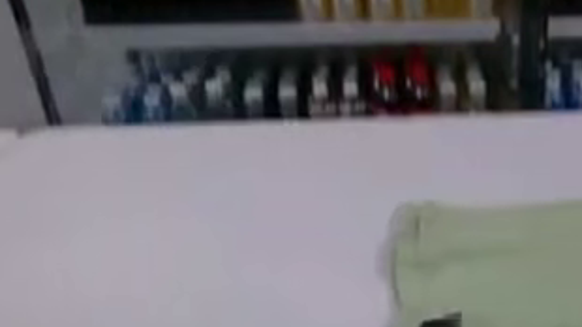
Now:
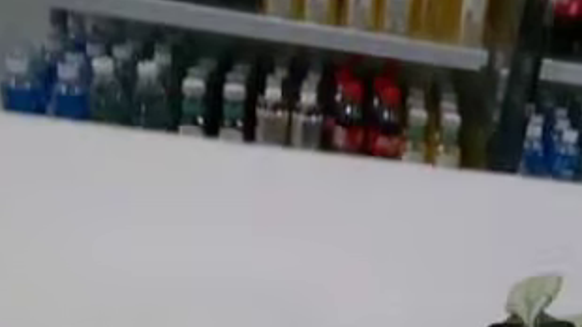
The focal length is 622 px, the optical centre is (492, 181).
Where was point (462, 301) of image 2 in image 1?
[477, 201]
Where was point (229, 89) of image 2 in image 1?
[283, 93]
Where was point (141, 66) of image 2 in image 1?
[208, 85]
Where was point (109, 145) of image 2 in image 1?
[215, 136]
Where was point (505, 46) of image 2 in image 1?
[513, 13]
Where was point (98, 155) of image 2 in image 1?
[209, 144]
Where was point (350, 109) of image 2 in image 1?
[387, 93]
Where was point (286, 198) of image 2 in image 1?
[344, 153]
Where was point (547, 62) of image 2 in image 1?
[553, 21]
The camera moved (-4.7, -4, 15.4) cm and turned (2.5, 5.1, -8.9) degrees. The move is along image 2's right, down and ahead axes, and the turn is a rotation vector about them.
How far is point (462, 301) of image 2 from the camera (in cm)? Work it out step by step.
In image 1: (477, 201)
Lens distortion: small
Corrected for the turn = (477, 201) rotated by (-2.5, -5.1, 8.9) degrees = (416, 221)
Disparity in y = 221 − 301 = -80 px
Pixels from centre = 221 − 181 = 40 px
Depth = (focal length × move down − pixels from centre × move ahead) / disparity = (622 × (-4) − 40 × 15.4) / (-80) = (-2488 − 616) / (-80) = -3104 / (-80) = 38.8 cm
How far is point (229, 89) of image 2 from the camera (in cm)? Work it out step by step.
In image 1: (283, 93)
Lens distortion: small
Corrected for the turn = (283, 93) rotated by (-2.5, -5.1, 8.9) degrees = (236, 82)
Disparity in x = 236 − 229 = 7 px, too small to triangulate
Depth by eye ≈ 119.1 cm
